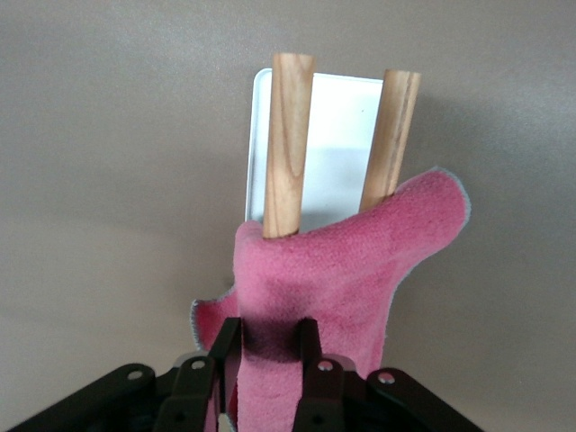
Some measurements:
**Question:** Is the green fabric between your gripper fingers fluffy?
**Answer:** The fabric looks fluffy, but it's pink, not green.

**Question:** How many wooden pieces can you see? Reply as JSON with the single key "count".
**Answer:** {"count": 2}

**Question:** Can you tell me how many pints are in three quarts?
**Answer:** Six pints

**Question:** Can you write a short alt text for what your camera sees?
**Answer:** Robot gripper at a cloth, with wooden handles and a white tray

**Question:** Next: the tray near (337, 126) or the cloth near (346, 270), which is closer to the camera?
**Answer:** the cloth

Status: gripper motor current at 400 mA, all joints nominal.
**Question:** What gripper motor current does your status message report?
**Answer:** 400 mA

